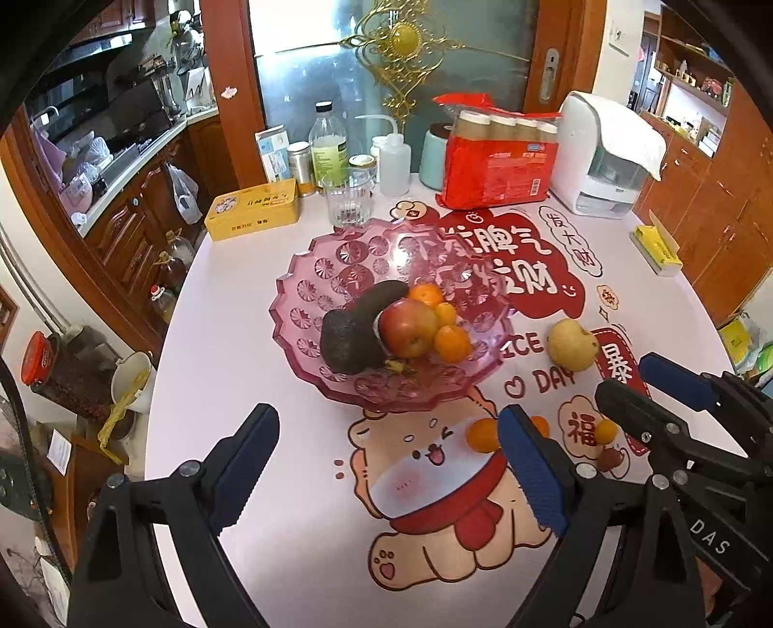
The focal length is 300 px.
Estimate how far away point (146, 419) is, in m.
0.98
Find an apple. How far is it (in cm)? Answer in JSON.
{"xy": [409, 321], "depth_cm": 31.8}
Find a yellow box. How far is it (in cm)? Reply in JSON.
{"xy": [266, 206], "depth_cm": 47.8}
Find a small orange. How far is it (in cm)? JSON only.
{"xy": [452, 341], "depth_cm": 30.3}
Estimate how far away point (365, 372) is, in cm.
32.7
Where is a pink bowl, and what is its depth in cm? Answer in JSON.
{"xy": [344, 262], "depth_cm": 40.3}
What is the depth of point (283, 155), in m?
0.53
